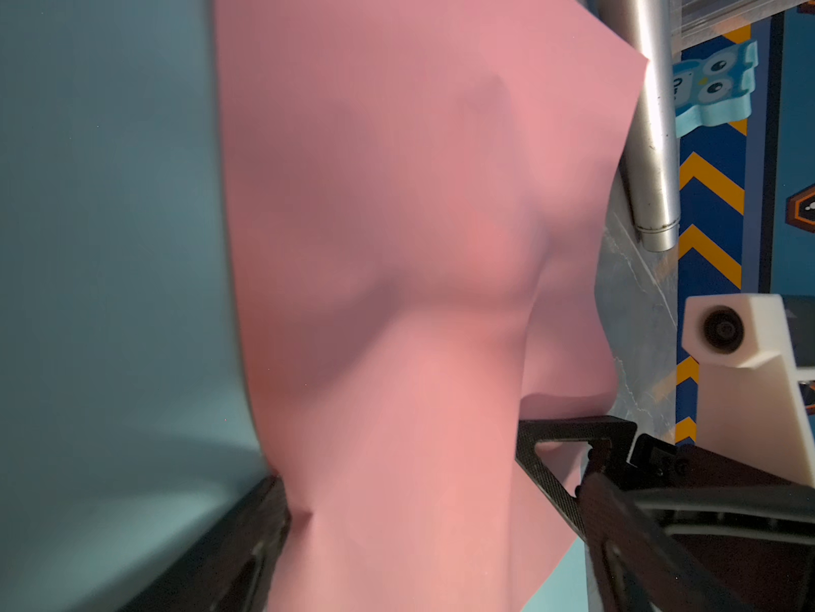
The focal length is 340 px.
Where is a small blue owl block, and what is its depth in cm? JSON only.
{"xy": [714, 83], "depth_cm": 23.2}
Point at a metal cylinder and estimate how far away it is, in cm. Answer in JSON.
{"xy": [636, 20], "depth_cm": 19.0}
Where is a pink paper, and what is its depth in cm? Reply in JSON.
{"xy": [425, 128], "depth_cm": 10.7}
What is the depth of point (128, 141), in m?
0.072
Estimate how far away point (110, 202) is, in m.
0.071
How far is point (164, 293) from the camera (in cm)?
7.9
